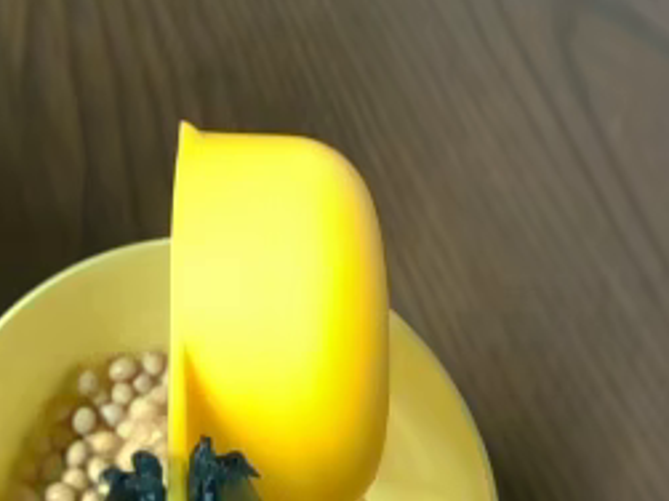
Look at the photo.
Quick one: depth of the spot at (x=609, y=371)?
31.5 cm
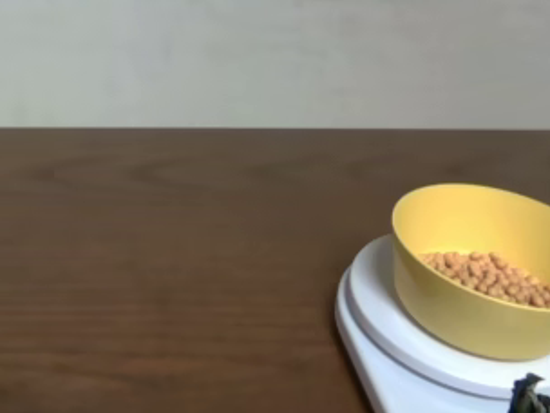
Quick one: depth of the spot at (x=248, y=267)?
41.2 cm
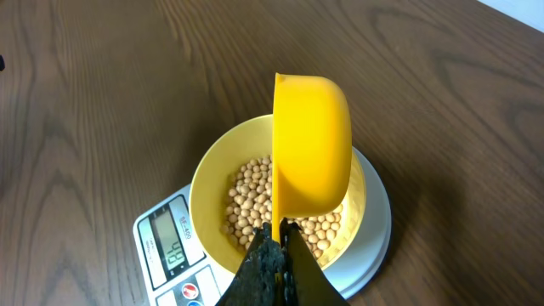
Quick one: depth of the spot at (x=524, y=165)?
23.8 cm
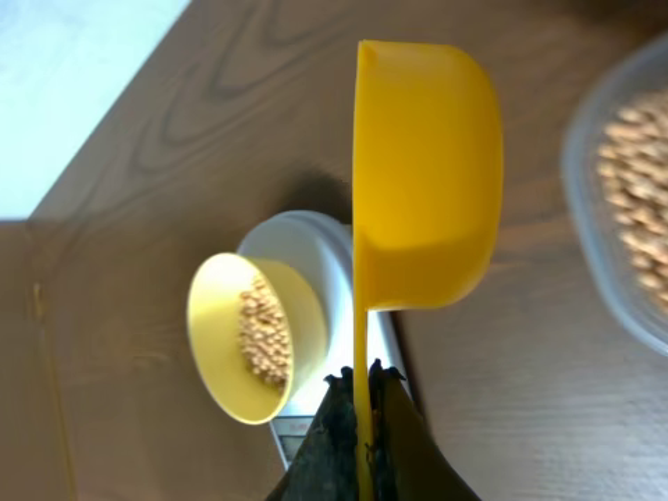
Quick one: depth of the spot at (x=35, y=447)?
86.8 cm
